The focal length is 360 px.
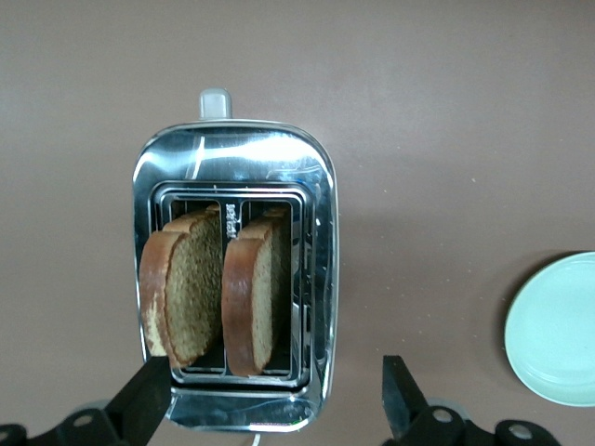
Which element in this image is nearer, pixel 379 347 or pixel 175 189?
pixel 175 189

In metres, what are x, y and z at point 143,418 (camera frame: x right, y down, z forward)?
(-0.055, 0.067, 0.125)

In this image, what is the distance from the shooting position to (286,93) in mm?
419

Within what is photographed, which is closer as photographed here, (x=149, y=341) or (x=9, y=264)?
(x=149, y=341)

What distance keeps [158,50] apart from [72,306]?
1.135ft

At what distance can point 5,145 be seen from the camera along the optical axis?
444 mm

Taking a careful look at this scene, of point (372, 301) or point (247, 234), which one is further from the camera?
point (372, 301)

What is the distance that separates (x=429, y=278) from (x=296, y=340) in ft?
0.786

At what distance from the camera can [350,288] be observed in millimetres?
456

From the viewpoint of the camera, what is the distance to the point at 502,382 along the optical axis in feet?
1.536

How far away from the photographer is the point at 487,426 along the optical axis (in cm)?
47.9

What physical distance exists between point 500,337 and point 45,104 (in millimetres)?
637

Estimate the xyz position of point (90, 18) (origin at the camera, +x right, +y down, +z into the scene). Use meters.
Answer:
(-0.244, -0.243, 0.414)

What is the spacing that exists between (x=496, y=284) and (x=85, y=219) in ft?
1.727

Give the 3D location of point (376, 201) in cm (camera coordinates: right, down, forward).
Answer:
(9.2, -3.2, 43.6)

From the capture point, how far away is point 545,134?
41.5cm

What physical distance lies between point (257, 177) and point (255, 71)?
222 mm

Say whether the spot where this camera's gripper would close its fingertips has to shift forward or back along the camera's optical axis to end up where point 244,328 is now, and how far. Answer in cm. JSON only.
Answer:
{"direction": "forward", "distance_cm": 6.0}

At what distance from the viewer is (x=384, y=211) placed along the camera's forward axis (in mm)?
438

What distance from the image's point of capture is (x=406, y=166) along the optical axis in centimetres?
42.8

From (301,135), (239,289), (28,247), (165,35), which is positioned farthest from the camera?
(28,247)

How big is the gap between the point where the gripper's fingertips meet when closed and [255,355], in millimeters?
78

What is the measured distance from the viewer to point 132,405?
116mm

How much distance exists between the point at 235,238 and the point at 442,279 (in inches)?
11.75

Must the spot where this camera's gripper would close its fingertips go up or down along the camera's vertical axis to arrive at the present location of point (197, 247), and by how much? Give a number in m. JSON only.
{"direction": "up", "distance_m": 0.047}

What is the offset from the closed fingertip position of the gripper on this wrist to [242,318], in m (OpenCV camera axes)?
(-0.026, -0.006, 0.058)

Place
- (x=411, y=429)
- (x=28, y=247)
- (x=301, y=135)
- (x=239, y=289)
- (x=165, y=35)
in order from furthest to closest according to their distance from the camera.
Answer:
(x=28, y=247), (x=165, y=35), (x=301, y=135), (x=239, y=289), (x=411, y=429)
